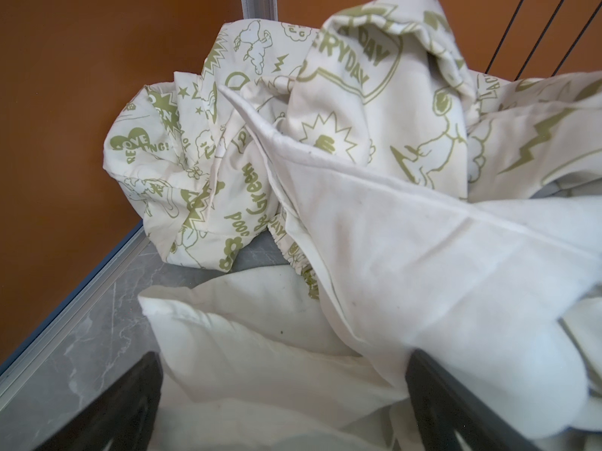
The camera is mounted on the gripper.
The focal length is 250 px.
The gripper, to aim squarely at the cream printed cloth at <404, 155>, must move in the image up.
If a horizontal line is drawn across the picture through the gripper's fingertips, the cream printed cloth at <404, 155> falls above it.
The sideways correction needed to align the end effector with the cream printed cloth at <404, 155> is 64 millimeters to the right.
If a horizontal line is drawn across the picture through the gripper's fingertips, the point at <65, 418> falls below it.
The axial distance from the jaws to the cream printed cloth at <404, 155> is 73 millimeters.
